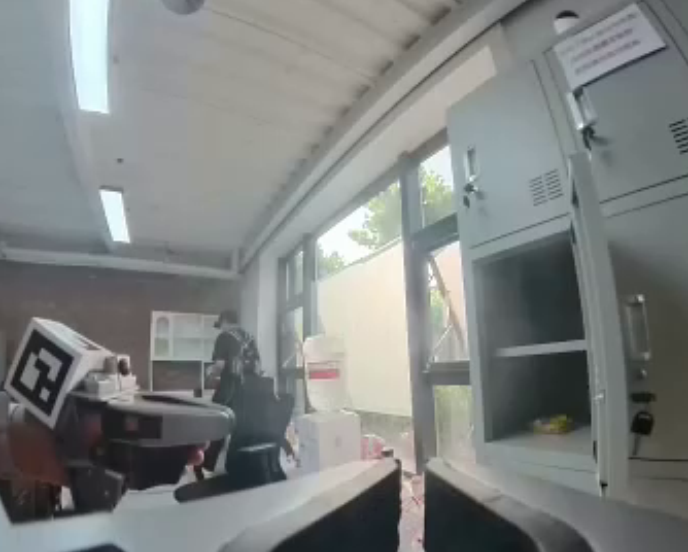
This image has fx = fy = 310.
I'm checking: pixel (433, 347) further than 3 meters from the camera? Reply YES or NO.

NO

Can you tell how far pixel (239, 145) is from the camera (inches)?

approximately 103.2 inches

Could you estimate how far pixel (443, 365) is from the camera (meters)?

approximately 1.613 meters

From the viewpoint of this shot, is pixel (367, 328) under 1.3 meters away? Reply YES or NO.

NO

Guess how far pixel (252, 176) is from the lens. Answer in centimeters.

approximately 305.5 centimeters

